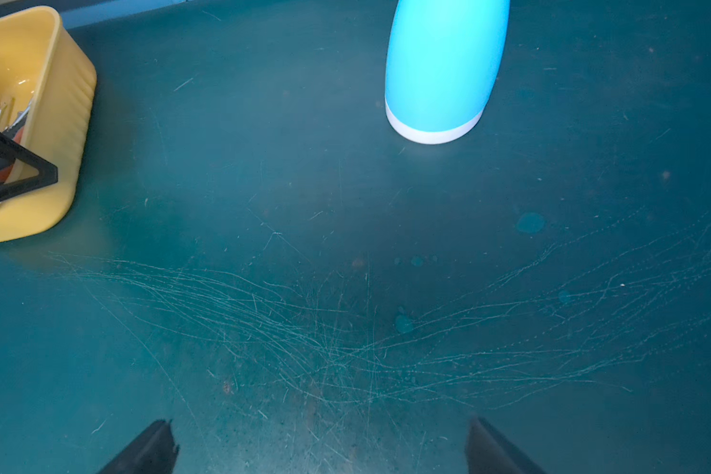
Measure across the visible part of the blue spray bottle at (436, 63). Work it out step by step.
True size ≈ 8.1 cm
Edge pixels: (387, 57), (498, 71)
Size in the image = √((498 − 387)² + (71 − 57)²) = 112 px
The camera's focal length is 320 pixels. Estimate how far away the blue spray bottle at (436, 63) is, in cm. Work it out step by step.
Distance = focal length × true size / size in the image = 320 × 8.1 / 112 = 23.1 cm
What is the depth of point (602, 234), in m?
0.231
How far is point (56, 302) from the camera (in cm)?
30.4
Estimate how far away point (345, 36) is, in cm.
34.3
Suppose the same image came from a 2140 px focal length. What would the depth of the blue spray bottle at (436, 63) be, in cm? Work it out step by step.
Distance = focal length × true size / size in the image = 2140 × 8.1 / 112 = 154.8 cm
